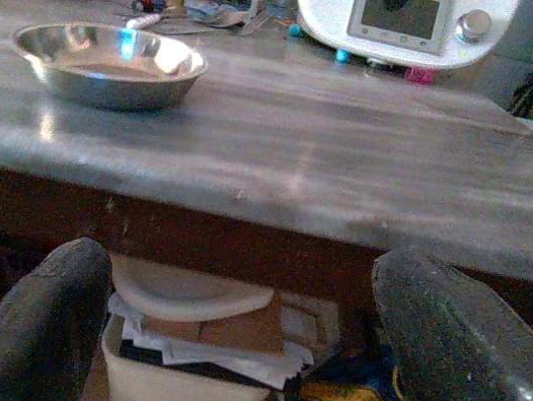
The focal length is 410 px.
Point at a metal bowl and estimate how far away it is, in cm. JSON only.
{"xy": [98, 65], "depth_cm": 32.8}
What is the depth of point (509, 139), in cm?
36.4
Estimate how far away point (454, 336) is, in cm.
6.9
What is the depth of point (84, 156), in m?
0.218
